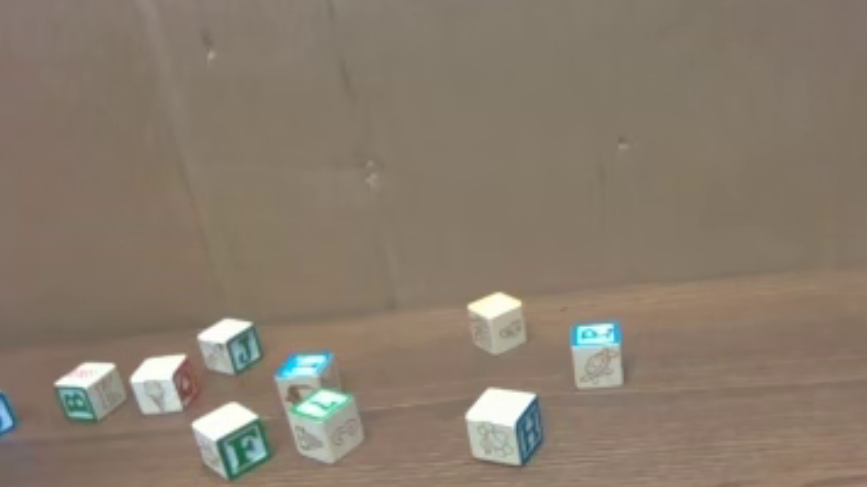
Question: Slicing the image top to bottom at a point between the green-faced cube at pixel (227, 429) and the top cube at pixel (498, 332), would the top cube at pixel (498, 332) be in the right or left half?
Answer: right

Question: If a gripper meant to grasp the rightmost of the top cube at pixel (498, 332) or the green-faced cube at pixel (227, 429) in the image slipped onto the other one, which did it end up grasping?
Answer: the green-faced cube

